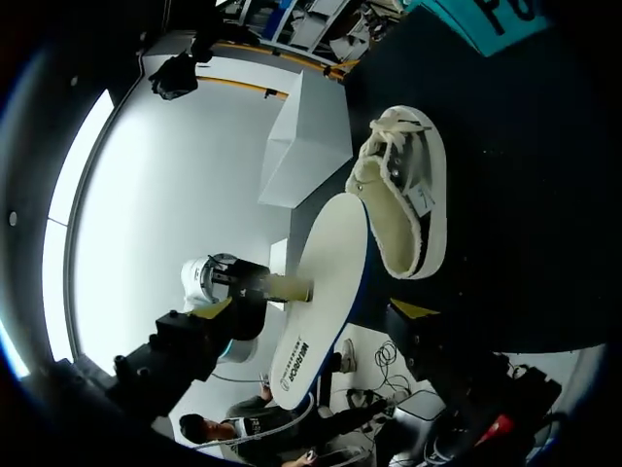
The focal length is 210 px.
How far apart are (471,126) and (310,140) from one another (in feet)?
1.00

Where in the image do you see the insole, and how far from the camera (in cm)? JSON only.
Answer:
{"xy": [326, 293], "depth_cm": 17.3}

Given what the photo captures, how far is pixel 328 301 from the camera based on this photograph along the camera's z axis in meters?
0.17

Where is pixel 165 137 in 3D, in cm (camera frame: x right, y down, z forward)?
(-125.2, -80.1, 126.5)

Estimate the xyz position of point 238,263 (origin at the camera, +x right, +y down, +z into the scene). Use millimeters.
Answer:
(-100, 41, 259)

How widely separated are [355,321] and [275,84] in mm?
2118

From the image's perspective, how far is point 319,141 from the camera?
1.324ft

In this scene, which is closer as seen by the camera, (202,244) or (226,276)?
(226,276)

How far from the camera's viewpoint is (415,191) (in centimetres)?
20.5

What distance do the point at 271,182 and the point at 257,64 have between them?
1.87 m

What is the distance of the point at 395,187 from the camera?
0.20m

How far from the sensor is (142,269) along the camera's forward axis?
112.3 cm

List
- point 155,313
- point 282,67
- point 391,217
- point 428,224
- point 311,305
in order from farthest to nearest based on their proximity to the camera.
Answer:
point 282,67 → point 155,313 → point 391,217 → point 428,224 → point 311,305

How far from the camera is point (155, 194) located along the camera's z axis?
4.017ft

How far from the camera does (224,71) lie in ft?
4.59

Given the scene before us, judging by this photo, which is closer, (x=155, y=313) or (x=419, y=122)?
(x=419, y=122)

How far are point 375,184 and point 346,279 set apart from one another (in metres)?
0.15

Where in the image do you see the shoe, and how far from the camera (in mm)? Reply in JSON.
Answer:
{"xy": [403, 195], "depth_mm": 201}

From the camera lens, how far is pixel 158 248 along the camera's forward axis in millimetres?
1206
